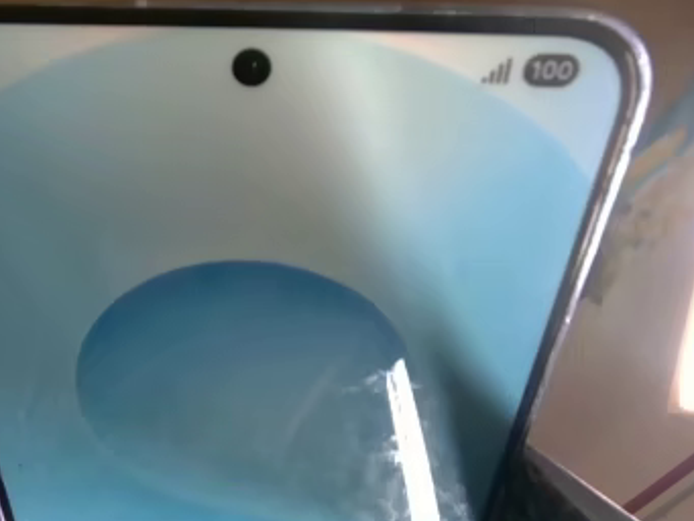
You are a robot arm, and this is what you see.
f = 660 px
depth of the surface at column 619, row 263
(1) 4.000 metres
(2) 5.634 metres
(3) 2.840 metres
(3)
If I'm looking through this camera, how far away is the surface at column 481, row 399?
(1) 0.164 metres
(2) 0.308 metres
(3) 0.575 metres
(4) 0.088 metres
(4)
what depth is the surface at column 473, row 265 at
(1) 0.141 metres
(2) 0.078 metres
(2)
